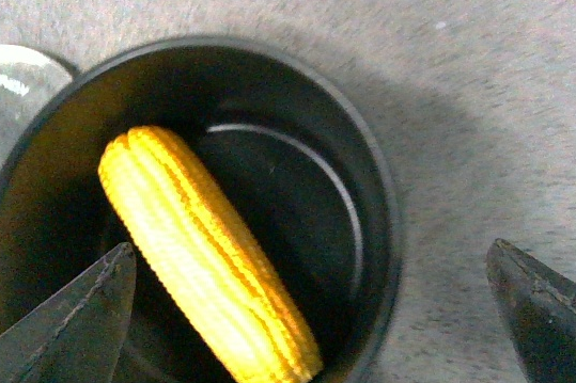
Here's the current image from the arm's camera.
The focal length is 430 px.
Quick sanity check: is the corn located at x=200, y=248 closer than 1.9 inches to the end effector tips? Return a boolean.
=> False
